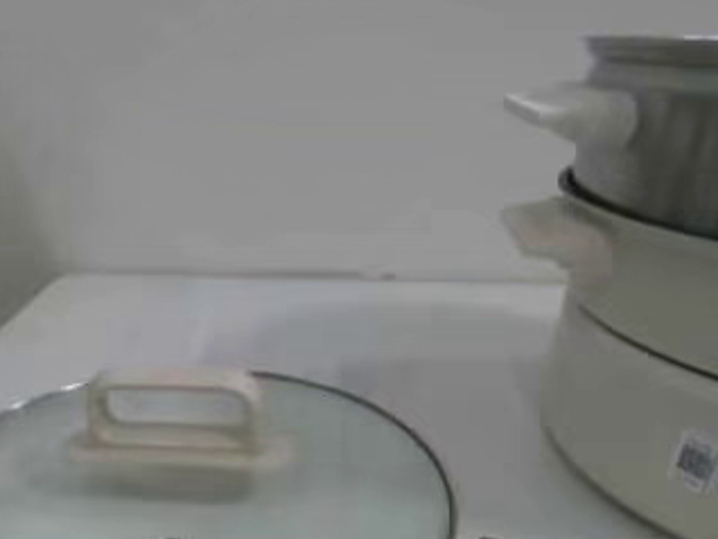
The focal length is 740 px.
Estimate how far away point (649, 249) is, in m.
0.322
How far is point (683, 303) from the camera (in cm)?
31.3
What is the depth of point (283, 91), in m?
0.653
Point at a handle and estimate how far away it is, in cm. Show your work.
Location: (590, 113)
Edges: (506, 100), (634, 126)
Size in the image = √((634 - 506)² + (126 - 100)²) = 131 px
Physical size ≈ 6.2 cm
Depth = focal length · physical size / size in the image = 740 · 6.2 / 131 = 35.0 cm
